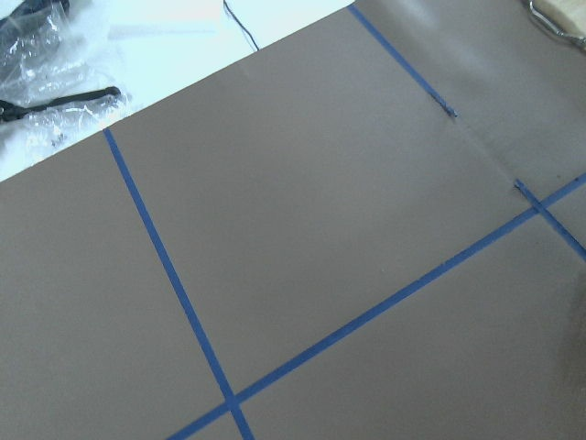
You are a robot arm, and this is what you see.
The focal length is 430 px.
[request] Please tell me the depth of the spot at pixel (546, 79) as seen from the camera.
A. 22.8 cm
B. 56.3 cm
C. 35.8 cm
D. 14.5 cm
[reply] B. 56.3 cm
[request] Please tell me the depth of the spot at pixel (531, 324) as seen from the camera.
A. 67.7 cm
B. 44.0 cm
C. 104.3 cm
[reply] B. 44.0 cm
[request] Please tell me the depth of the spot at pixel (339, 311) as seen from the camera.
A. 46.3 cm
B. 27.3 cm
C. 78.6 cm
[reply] A. 46.3 cm
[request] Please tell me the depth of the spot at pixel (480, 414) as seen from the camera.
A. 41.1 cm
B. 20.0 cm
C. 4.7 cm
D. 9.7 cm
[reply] A. 41.1 cm
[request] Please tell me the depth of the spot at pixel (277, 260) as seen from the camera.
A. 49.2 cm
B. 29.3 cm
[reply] A. 49.2 cm
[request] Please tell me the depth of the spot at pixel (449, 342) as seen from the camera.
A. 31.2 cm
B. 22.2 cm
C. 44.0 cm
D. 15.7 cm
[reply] C. 44.0 cm
